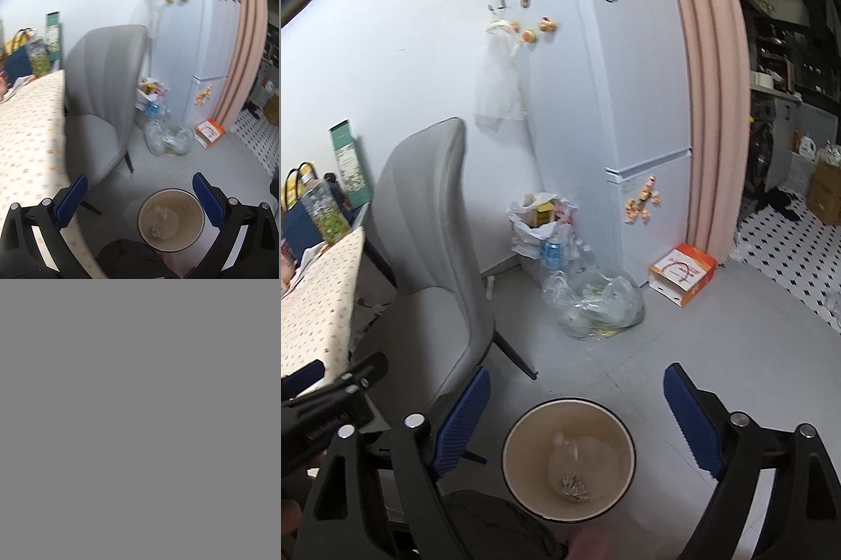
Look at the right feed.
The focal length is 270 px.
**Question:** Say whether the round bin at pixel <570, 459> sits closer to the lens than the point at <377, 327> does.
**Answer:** Yes

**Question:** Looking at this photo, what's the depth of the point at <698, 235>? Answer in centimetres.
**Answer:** About 113 centimetres.

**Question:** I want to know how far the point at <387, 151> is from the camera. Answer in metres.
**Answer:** Depth: 0.80 metres.

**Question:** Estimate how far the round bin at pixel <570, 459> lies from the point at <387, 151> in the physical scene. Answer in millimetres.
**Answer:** Best guess: 1228 millimetres.

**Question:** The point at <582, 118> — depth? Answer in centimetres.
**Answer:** Somewhere near 74 centimetres.

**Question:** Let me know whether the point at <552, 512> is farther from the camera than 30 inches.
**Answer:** No

